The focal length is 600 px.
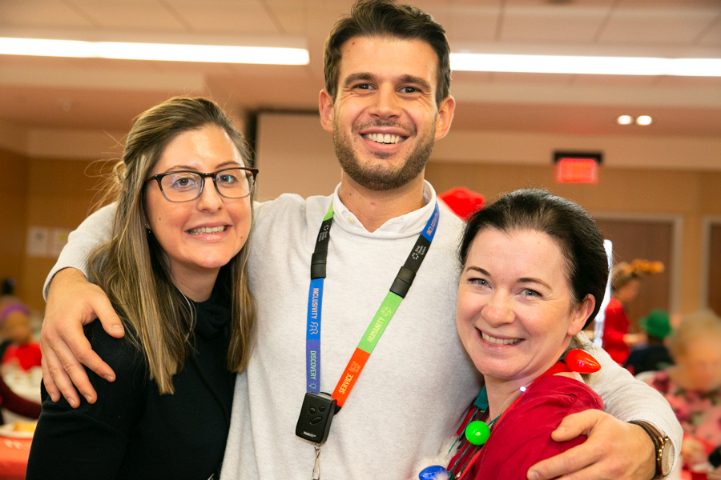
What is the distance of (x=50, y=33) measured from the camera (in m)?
5.95

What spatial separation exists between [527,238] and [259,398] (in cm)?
86

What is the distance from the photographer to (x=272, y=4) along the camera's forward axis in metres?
5.07

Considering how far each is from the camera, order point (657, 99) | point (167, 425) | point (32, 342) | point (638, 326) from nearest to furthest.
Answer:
point (167, 425) → point (32, 342) → point (657, 99) → point (638, 326)

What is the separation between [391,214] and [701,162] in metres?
8.33

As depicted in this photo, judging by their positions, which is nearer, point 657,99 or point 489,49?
point 489,49

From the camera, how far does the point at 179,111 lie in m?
1.64

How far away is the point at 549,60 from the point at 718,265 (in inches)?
185

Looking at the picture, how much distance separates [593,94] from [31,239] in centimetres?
889

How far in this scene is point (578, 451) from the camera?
117cm

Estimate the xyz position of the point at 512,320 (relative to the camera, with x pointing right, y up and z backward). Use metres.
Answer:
(0.33, -0.18, -1.32)

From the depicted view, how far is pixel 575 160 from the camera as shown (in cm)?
862

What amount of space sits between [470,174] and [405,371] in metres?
7.58

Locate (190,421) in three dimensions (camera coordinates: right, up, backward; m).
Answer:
(-0.45, -0.48, -1.58)

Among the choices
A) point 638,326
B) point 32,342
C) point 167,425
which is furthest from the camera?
point 638,326

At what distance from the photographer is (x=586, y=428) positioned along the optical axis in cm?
120

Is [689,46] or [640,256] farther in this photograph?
[640,256]

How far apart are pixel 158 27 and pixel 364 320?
5092 mm

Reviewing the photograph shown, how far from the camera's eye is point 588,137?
28.7 feet

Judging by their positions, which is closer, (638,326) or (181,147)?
(181,147)

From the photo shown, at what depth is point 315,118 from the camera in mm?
8312

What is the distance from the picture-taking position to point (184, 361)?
162 centimetres

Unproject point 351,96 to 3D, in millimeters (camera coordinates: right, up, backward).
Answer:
(-28, 442, -1854)
